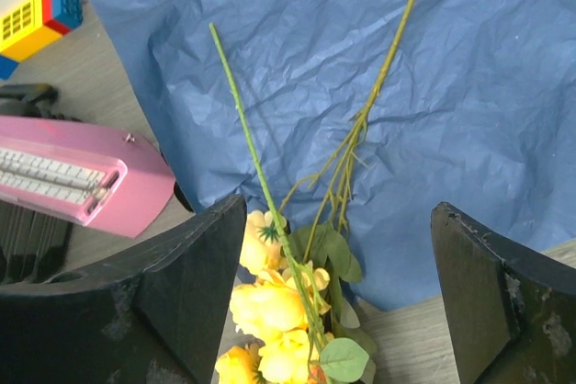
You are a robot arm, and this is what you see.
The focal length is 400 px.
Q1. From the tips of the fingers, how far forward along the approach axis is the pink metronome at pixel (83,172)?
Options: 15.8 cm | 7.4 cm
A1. 15.8 cm

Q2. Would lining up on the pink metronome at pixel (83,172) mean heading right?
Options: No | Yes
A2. No

